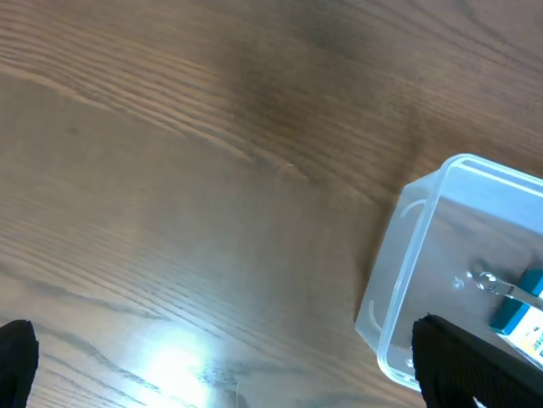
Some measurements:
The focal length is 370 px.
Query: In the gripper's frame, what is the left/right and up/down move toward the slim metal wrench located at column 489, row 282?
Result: 0.259 m right, 0.164 m down
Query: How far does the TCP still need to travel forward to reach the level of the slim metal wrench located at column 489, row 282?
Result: About 0.229 m
